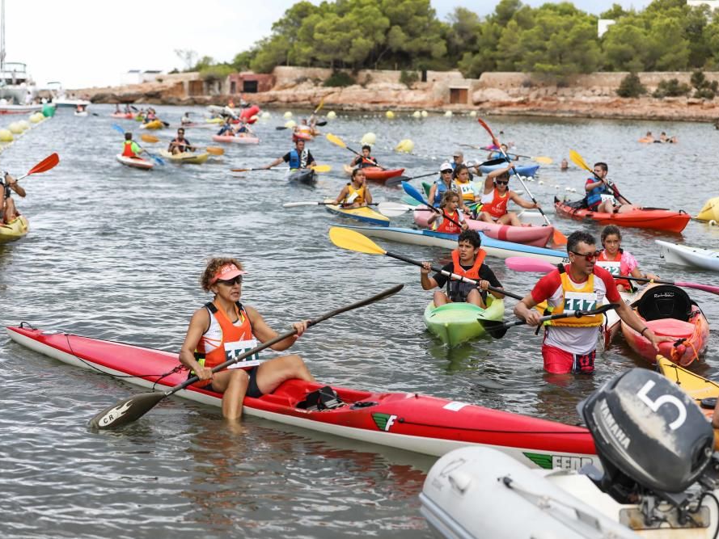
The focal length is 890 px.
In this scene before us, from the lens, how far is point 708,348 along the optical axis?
29.7ft

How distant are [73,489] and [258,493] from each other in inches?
48.3

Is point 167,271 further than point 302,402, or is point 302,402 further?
point 167,271

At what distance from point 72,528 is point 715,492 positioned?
3676 millimetres

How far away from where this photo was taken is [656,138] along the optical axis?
140 feet

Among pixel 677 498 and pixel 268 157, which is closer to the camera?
pixel 677 498

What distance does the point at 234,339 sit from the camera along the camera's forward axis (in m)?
6.62

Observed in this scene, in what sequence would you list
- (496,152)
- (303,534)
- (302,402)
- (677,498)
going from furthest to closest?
(496,152), (302,402), (303,534), (677,498)

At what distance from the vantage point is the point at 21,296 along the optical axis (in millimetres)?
10727

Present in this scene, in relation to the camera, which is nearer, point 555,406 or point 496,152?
point 555,406

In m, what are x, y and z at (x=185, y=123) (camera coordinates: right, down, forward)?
(-8.80, -7.41, 45.21)

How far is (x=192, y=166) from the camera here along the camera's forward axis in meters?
25.1

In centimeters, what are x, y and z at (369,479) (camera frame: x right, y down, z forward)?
(7, 142, 604)

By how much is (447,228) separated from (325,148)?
2046 cm

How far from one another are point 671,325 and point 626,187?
54.3 feet

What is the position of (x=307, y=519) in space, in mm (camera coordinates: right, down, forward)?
(-321, 1550, 5548)

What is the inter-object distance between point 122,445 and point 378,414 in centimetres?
192

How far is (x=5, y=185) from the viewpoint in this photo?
13.0m

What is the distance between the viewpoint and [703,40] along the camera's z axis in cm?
7905

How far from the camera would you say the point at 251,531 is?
541cm

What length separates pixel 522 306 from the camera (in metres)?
7.22

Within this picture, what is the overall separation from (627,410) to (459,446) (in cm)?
243

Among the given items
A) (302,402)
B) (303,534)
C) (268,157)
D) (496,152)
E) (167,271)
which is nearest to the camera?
(303,534)
